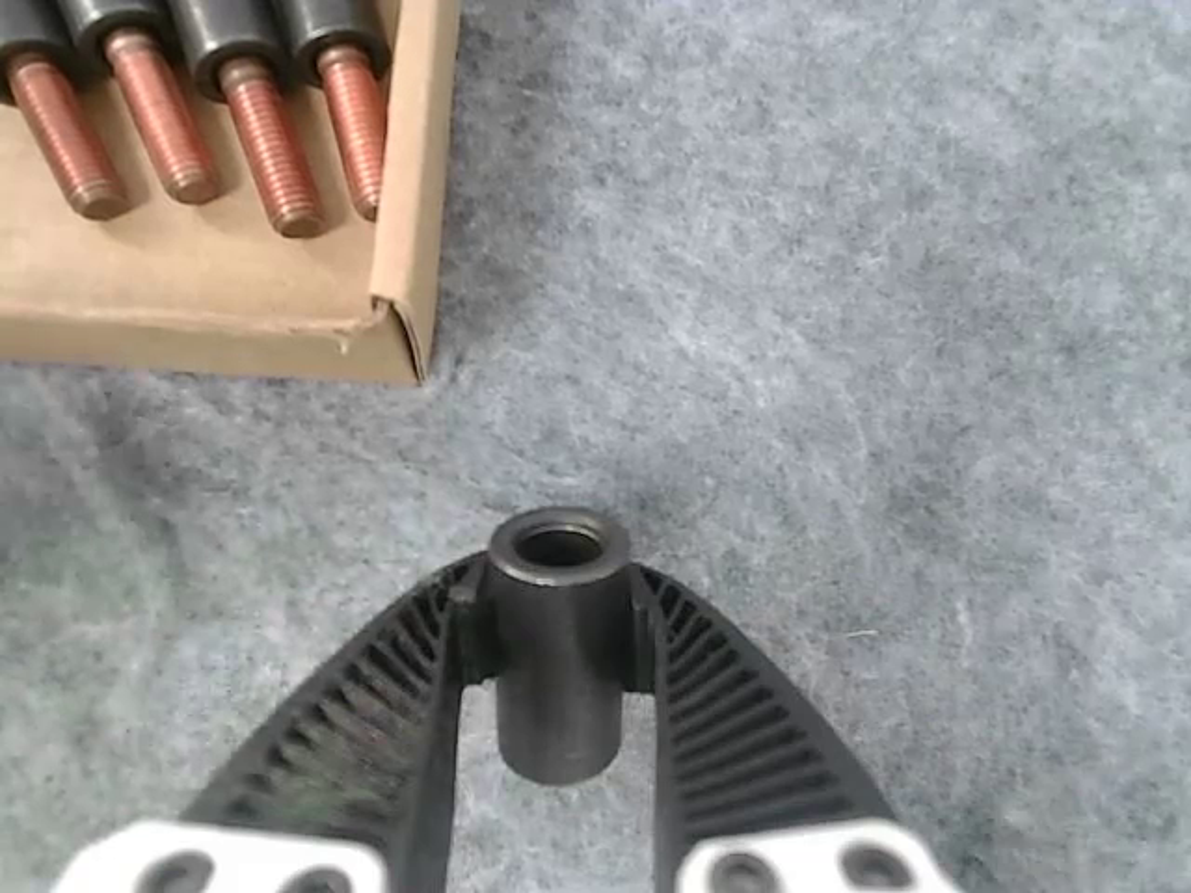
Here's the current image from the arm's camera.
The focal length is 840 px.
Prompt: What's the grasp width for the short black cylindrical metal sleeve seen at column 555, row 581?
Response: 1.9 centimetres.

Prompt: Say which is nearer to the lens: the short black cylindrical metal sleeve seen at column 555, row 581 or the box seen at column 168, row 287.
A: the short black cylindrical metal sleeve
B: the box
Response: A

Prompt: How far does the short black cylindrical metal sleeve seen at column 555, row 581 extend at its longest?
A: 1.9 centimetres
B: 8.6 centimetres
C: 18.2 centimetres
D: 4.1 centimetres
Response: D

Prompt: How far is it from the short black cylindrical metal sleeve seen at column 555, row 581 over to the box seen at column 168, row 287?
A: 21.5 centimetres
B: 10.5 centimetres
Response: B

